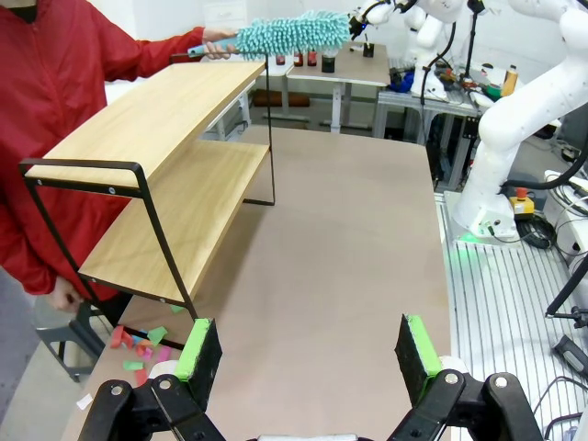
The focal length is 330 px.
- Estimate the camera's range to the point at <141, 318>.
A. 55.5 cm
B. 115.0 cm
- A
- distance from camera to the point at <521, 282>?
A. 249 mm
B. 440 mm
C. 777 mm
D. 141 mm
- C
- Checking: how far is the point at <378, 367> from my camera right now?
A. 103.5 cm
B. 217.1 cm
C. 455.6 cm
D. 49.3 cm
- D
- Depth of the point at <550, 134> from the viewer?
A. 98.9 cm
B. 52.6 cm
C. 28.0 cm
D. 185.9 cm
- D
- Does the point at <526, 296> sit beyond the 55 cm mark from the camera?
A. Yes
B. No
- A
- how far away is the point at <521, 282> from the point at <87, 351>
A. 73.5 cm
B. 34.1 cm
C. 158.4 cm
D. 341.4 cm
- C
